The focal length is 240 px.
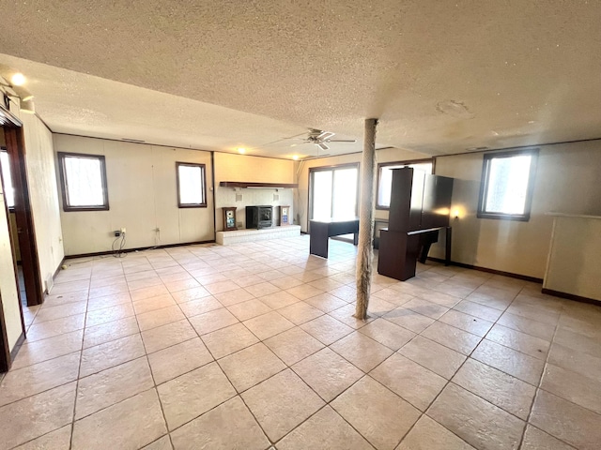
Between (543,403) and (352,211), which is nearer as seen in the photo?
(543,403)

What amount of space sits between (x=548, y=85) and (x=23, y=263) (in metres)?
5.43

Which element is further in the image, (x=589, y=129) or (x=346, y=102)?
(x=589, y=129)

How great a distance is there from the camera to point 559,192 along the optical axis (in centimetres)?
382

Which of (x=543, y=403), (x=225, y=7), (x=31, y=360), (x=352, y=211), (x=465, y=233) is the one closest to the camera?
(x=225, y=7)

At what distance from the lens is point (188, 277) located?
4055 mm

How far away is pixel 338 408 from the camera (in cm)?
163

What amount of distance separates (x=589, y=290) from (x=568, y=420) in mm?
2788

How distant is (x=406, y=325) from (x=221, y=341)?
1947 millimetres

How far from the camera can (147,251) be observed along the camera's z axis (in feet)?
18.5

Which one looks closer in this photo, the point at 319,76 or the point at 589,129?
the point at 319,76

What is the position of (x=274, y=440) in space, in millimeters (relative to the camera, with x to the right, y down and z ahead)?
(-150, 1251, 1409)

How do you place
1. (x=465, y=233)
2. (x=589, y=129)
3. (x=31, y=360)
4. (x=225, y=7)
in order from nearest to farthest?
(x=225, y=7) < (x=31, y=360) < (x=589, y=129) < (x=465, y=233)

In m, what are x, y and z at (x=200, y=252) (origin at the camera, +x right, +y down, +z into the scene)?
(-2.34, 0.65, 5.69)

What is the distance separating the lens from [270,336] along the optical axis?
2.42 metres

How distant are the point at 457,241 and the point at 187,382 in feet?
17.1

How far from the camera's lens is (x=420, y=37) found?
1293mm

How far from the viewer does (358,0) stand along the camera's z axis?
1.05 metres

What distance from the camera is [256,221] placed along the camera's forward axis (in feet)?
23.7

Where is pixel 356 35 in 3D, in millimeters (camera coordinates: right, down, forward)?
(293, -997, 1273)

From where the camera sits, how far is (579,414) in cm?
162

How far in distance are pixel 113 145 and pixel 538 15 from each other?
6565mm

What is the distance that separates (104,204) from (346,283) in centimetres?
530
